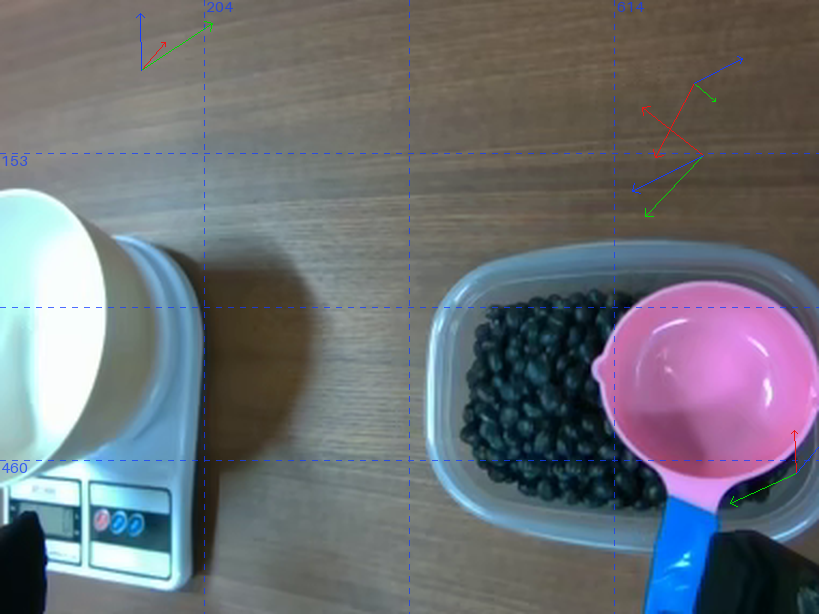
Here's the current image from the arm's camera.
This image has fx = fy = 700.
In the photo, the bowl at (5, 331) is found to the left of the gripper.
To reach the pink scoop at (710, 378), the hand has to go right.
